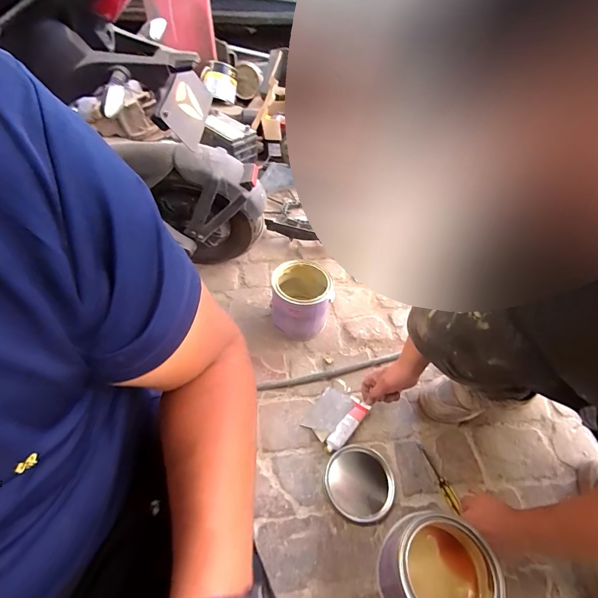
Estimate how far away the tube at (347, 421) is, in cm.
81.7
